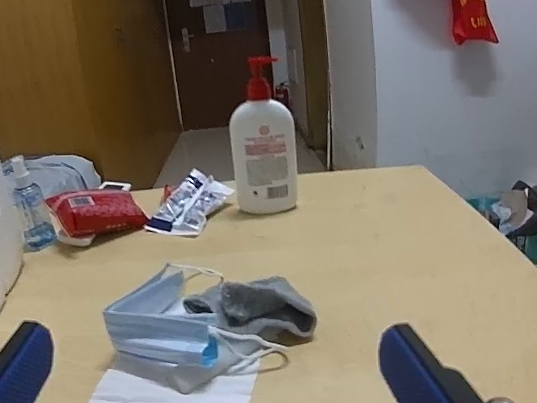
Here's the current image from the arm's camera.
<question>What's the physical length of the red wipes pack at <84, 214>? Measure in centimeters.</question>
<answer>10.9</answer>
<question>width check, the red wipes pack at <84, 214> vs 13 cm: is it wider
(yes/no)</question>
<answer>No.</answer>
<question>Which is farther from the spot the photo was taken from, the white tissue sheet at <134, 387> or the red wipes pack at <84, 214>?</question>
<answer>red wipes pack</answer>
